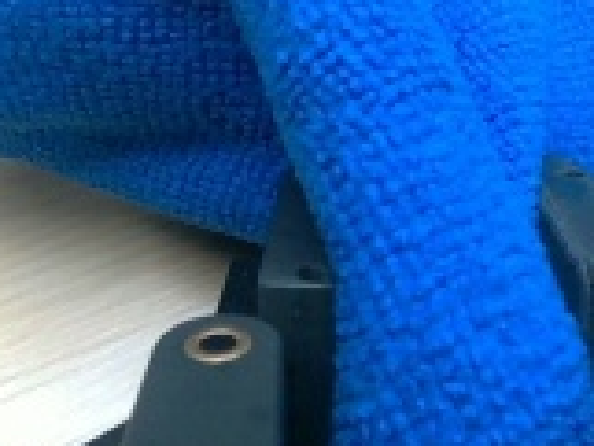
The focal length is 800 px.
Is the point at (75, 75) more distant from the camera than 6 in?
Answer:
no
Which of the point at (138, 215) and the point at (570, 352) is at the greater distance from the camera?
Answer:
the point at (138, 215)
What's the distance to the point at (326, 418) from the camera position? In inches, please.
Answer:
3.1 in
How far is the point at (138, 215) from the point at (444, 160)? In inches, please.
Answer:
2.9 in
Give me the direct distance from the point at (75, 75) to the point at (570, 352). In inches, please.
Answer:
2.4 in
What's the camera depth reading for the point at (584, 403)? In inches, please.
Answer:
2.8 in
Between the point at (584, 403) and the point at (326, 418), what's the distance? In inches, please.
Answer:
0.9 in
